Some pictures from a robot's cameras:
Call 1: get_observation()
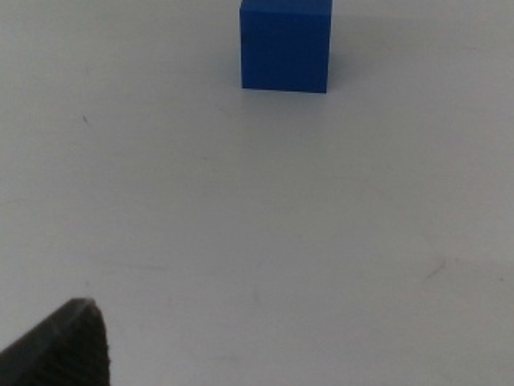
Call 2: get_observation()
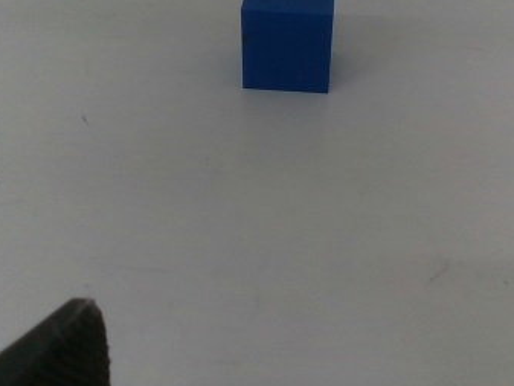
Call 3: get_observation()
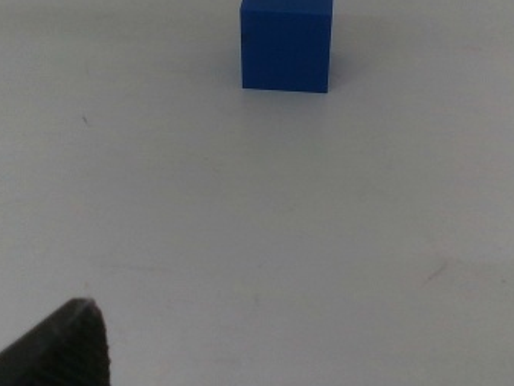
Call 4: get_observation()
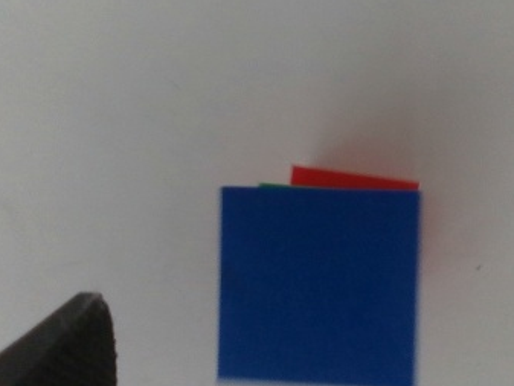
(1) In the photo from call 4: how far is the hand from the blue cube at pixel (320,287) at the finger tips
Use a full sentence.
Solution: The distance from the fingertips to the blue cube at pixel (320,287) is 6.5 cm.
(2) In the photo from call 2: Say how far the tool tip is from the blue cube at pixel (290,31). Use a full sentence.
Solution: The Euclidean distance from the gripper fingertips to the blue cube at pixel (290,31) is 28.5 cm.
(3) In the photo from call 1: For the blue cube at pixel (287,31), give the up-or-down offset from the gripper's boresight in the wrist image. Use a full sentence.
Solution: The tool-frame vertical offset from the gripper line to the blue cube at pixel (287,31) comes out to 0.5 cm up.
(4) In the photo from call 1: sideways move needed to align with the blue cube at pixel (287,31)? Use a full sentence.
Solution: The lateral offset of the blue cube at pixel (287,31) from the gripper fingertips is 0.6 cm left.
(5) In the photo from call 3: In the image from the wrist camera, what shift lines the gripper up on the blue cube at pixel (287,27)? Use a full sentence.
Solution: To center the blue cube at pixel (287,27) on the tool axis, the gripper moves 0.6 cm left and 0.7 cm up.
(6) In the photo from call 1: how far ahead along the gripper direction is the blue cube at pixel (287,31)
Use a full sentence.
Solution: Ignoring sideways offset, the blue cube at pixel (287,31) is ahead of the fingertips along the gripper's pointing direction by 28.7 cm.
